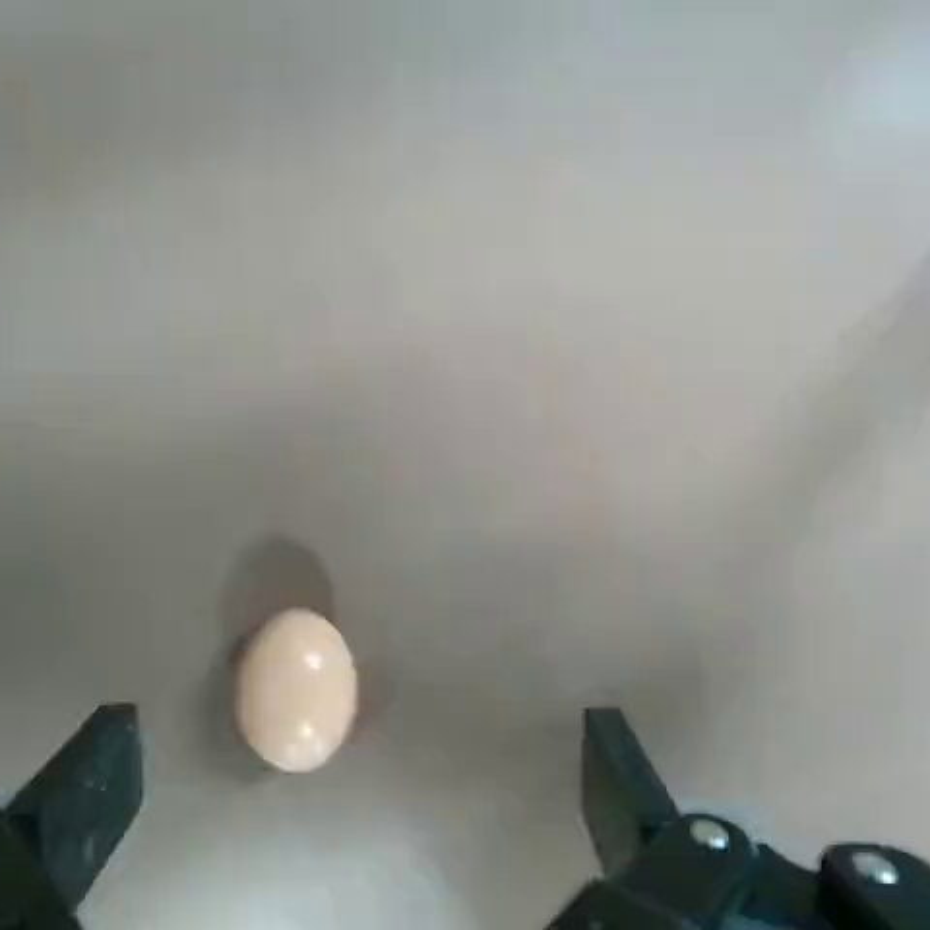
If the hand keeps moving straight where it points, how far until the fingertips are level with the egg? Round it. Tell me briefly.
9 cm more.
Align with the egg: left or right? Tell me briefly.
Left, judging by the image.
